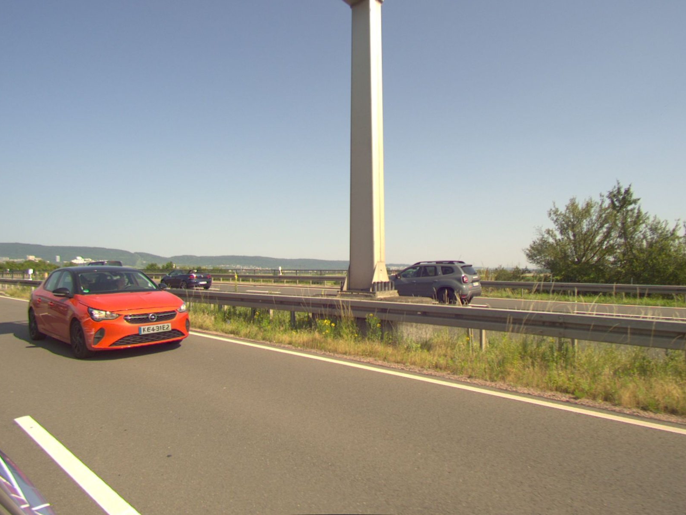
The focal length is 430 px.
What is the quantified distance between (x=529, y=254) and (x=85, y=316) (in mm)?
21792

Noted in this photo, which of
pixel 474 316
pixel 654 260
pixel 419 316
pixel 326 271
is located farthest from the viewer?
pixel 326 271

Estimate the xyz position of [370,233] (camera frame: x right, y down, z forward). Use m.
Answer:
(0.51, -0.43, 7.89)

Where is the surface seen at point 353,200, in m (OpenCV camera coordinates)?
(0.19, -1.06, 8.22)

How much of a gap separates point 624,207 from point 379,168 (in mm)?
17406

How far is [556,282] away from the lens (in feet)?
73.4

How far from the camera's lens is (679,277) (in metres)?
18.0

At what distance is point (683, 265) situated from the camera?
1797 centimetres

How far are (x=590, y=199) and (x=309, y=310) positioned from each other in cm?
2056

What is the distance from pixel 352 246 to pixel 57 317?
5.58 meters

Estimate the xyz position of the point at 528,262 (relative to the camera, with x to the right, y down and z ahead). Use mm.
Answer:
(10897, 262, 25012)

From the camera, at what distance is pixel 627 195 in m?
19.7

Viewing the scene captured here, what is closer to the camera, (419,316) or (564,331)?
(564,331)

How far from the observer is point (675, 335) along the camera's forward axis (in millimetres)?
4697

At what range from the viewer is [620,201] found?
65.4ft

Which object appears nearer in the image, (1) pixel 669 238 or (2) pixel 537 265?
(1) pixel 669 238

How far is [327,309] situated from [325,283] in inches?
802

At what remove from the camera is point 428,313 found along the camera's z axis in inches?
264

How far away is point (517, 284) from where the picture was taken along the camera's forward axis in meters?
14.9

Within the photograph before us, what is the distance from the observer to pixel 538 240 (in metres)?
24.9

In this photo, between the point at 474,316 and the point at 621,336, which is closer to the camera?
the point at 621,336

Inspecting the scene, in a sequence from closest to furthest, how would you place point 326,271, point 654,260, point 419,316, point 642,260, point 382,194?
1. point 419,316
2. point 382,194
3. point 654,260
4. point 642,260
5. point 326,271

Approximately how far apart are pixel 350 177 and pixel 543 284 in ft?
45.9
